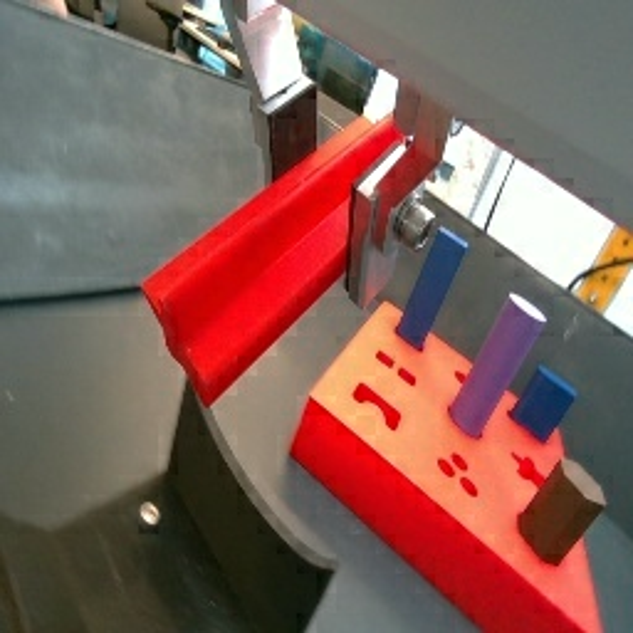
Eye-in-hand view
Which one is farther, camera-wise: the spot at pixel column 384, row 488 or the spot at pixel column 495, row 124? spot at pixel column 384, row 488
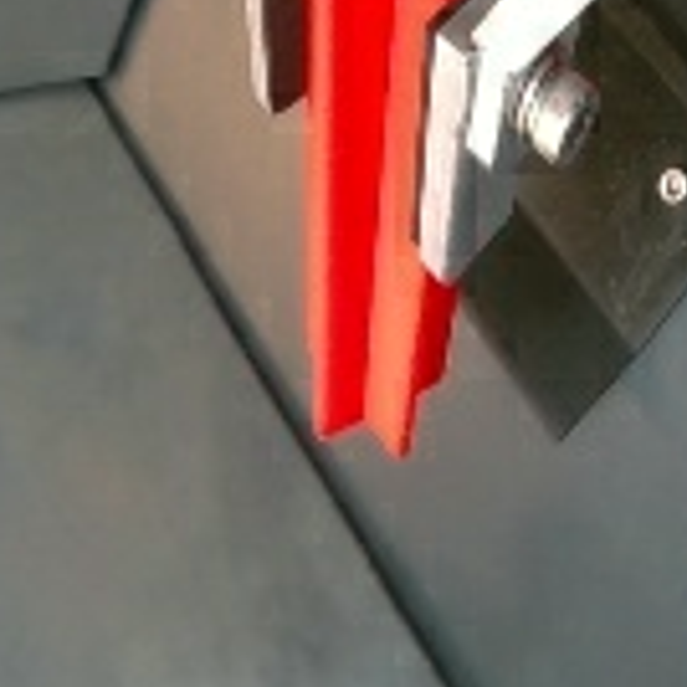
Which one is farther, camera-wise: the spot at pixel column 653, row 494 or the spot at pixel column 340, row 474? spot at pixel column 340, row 474
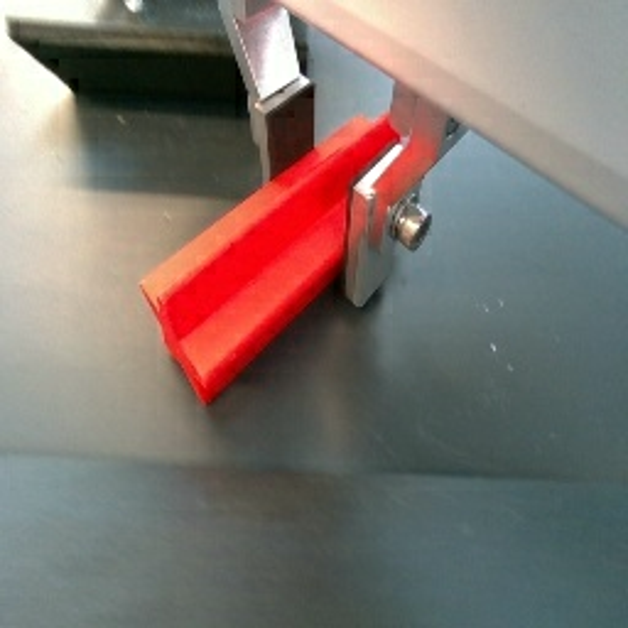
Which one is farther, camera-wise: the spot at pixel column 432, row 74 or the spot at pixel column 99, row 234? spot at pixel column 99, row 234
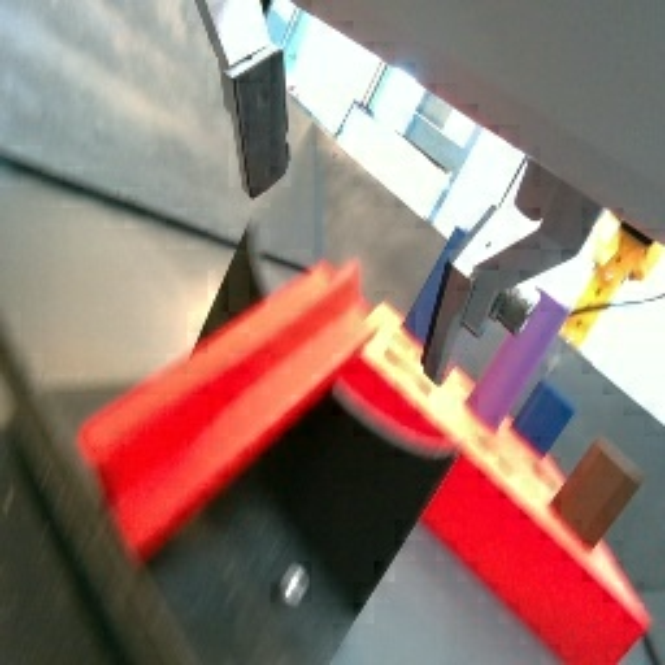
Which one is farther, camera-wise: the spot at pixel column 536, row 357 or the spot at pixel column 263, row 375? spot at pixel column 536, row 357
